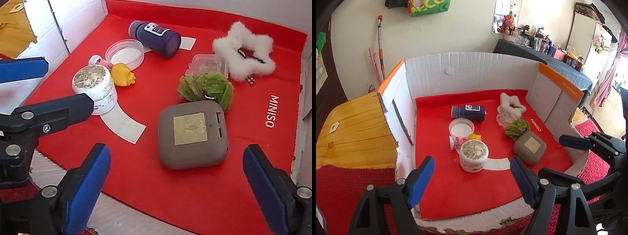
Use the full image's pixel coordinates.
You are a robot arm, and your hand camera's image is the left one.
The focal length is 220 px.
For a 2 cm opening, is the grey case at <193, 134> narrow enough?
No
